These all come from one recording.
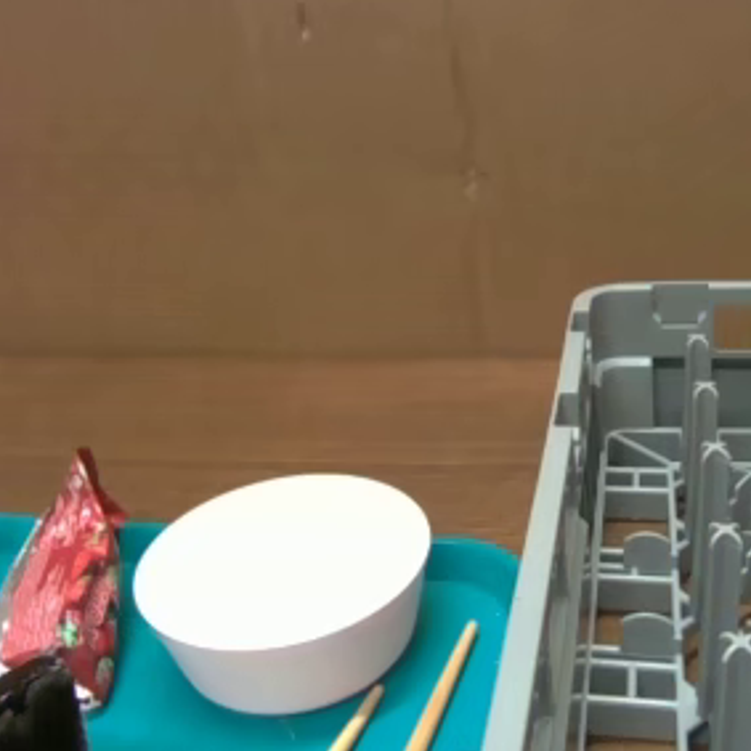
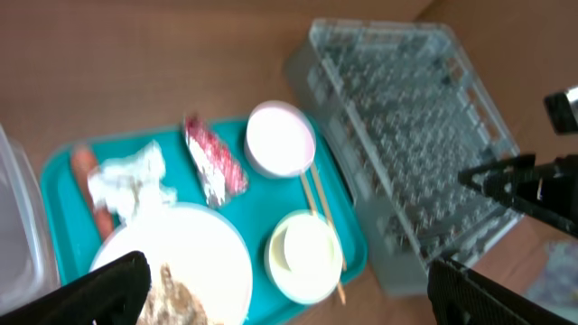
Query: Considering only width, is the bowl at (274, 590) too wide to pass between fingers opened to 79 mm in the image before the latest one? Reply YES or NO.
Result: YES
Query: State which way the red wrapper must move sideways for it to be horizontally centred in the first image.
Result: right
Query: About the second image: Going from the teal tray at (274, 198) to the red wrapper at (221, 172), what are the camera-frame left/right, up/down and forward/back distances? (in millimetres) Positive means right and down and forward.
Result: [-70, -43, -63]
